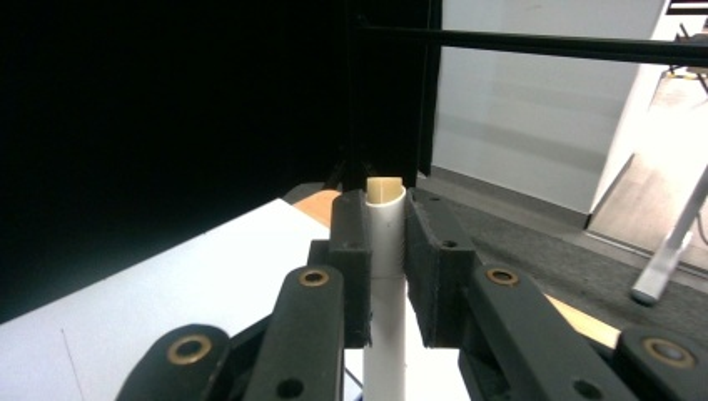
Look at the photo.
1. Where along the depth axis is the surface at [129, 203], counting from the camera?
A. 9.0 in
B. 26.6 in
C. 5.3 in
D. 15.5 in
B. 26.6 in
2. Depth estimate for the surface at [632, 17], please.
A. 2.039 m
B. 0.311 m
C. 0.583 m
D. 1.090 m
D. 1.090 m
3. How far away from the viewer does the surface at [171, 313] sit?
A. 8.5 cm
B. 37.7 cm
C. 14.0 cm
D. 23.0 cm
B. 37.7 cm
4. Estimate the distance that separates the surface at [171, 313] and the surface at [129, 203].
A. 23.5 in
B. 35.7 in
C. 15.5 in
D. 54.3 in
C. 15.5 in
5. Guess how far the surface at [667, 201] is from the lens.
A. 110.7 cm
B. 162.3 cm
B. 162.3 cm
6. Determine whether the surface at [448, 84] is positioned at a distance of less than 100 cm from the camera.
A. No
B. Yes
A. No
